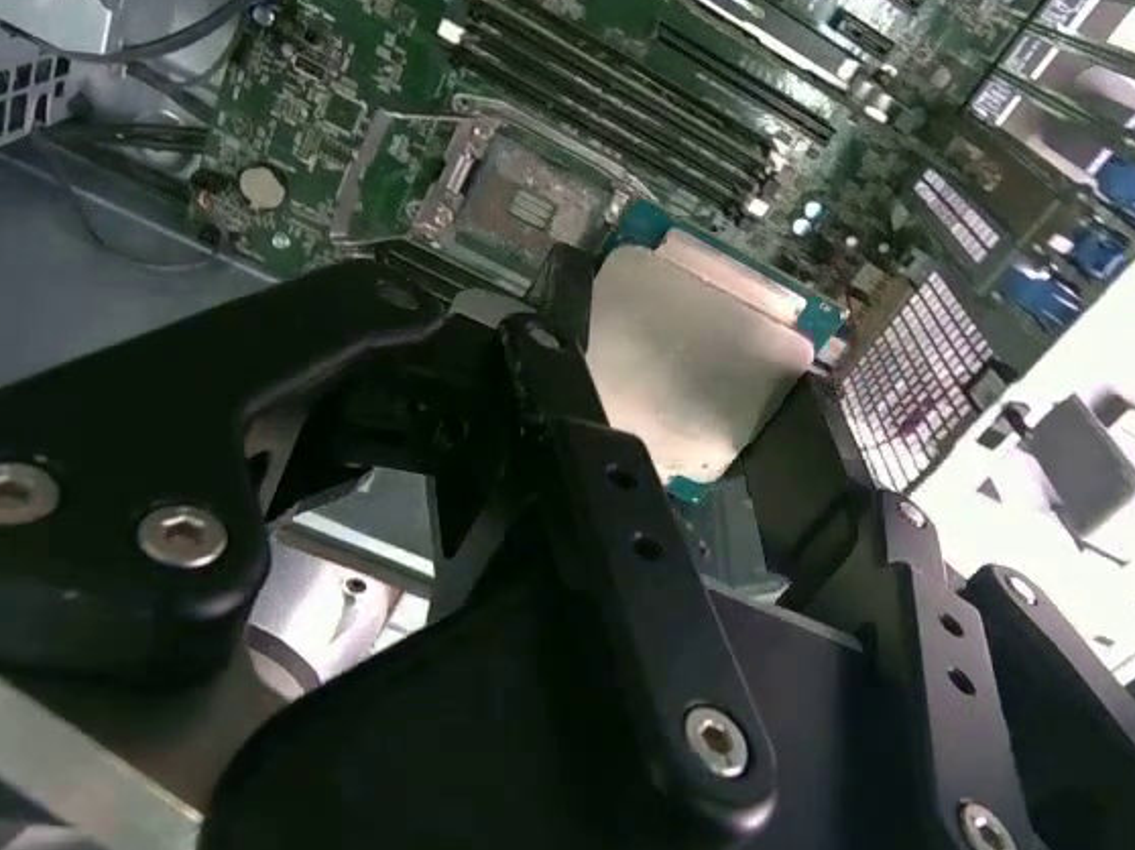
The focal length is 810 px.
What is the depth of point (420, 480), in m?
0.348
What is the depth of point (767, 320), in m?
0.142
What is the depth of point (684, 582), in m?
0.076
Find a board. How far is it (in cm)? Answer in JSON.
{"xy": [505, 49], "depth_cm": 33.9}
